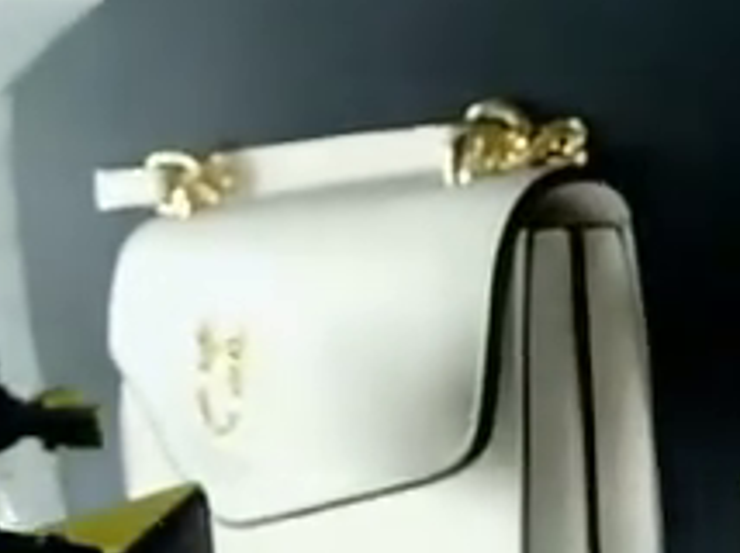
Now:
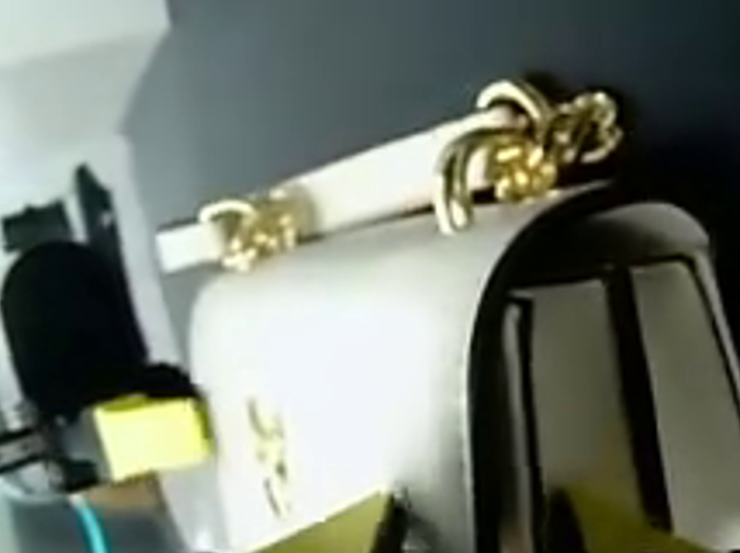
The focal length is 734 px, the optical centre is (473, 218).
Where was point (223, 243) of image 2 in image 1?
[163, 190]
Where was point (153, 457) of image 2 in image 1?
moved
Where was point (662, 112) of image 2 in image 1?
[602, 130]
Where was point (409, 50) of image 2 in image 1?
[383, 58]
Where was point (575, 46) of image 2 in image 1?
[540, 75]
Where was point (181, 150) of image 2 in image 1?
[81, 121]
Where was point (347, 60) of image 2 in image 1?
[312, 58]
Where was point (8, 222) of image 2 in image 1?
out of view
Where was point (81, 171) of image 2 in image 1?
out of view
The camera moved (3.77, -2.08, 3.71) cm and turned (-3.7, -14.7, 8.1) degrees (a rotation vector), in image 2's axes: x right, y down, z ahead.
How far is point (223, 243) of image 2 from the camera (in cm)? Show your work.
Same point in image 1: (163, 190)
Lens distortion: too large to triangulate
Depth by eye ≈ 24.5 cm
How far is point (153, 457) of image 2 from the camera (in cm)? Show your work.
Same point in image 1: it moved, so can't triangulate
Depth by eye ≈ 21.0 cm
